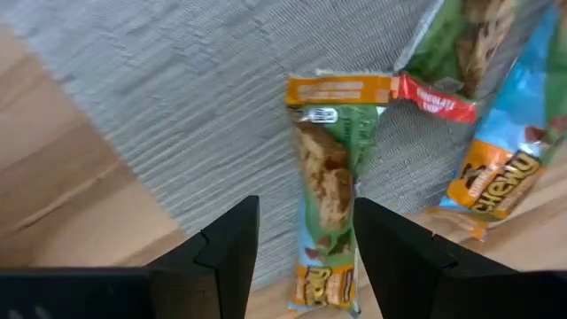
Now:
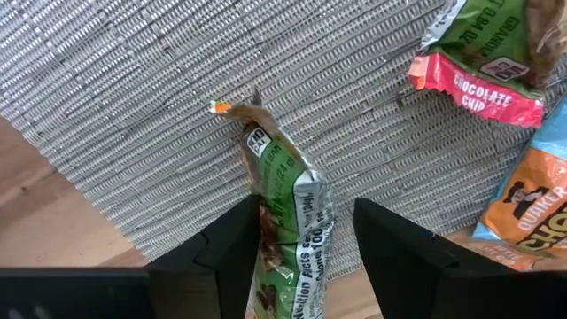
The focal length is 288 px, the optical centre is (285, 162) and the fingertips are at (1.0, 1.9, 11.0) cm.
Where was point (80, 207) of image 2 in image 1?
[140, 194]
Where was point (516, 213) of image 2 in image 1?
[467, 185]
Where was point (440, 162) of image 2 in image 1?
[413, 152]
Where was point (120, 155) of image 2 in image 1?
[177, 151]
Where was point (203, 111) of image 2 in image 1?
[243, 116]
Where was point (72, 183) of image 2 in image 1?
[136, 175]
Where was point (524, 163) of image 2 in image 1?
[471, 150]
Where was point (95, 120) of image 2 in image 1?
[162, 124]
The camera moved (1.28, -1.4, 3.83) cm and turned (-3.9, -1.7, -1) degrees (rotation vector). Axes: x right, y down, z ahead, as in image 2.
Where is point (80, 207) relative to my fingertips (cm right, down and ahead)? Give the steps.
Same point in image 1: (140, 194)
Lens distortion: small
With the camera's turn undone = (140, 194) rotated by (3.9, 1.7, 1) degrees = (151, 172)
Shift in x = 151 − 80 = 71 px
Pixels from centre = 151 − 285 = -134 px
Depth = (focal length × move right − pixels from centre × move ahead) / shift = (288 × 1.28 − (-134) × 3.83) / 71 = (368.64 − (-513.22)) / 71 = 881.86 / 71 = 12.4 cm
Right of the camera ≈ -9.0 cm
Down from the camera ≈ 2.0 cm
Offset = (right, down, depth) − fingertips = (-9.0, 2.0, 12.4) − (1.0, 1.9, 11.0) = (-10.0, 0.1, 1.4) cm
If I closed now, would that point be between the fingertips? no
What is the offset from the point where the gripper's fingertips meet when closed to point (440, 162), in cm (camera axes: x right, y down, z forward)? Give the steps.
Same point in image 1: (413, 152)
Lens distortion: small
With the camera's turn undone = (413, 152) rotated by (3.9, 1.7, 1) degrees = (424, 134)
Shift in y = 134 − 162 = -28 px
Pixels from centre = 134 − 162 = -28 px
Depth = (focal length × move down − pixels from centre × move ahead) / shift = (288 × (-1.4) − (-28) × 3.83) / (-28) = (-403.2 − (-107.24)) / (-28) = -295.96 / (-28) = 10.6 cm
Right of the camera = (x − centre x) × depth / focal length = (440 − 285) × 10.6 / 288 = 5.7 cm
Down from the camera = (y − centre y) × depth / focal length = (162 − 162) × 10.6 / 288 = 0.0 cm
Offset = (right, down, depth) − fingertips = (5.7, 0.0, 10.6) − (1.0, 1.9, 11.0) = (4.7, -1.9, -0.4) cm
If I closed now, would that point be between the fingertips? no
